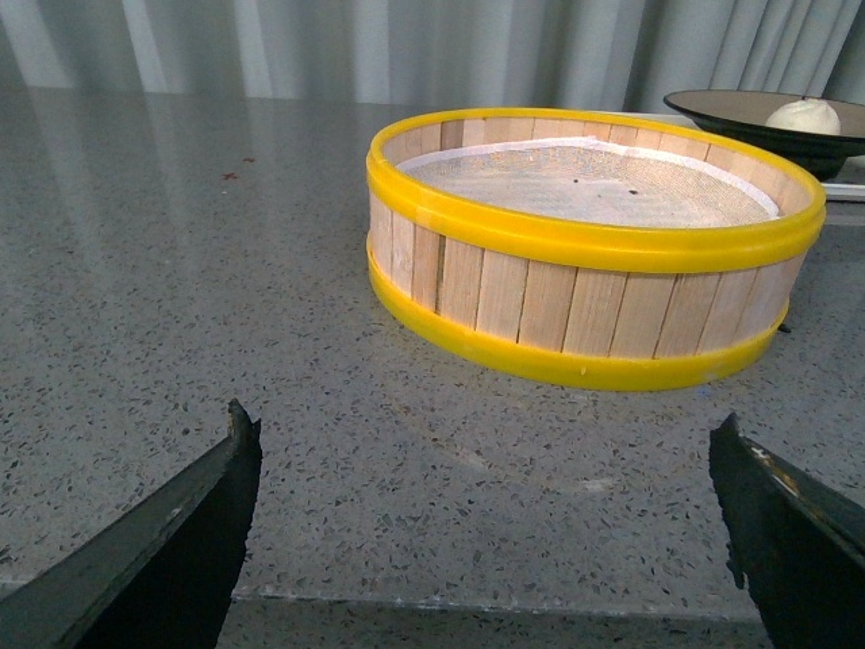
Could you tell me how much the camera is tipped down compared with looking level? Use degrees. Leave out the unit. 32
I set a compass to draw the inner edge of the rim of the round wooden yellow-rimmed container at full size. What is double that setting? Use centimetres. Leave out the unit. 21.4
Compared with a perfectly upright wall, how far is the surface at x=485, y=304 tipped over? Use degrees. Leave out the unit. 1
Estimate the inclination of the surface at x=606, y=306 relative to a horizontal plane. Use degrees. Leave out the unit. 89
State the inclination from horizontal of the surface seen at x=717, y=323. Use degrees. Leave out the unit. 89
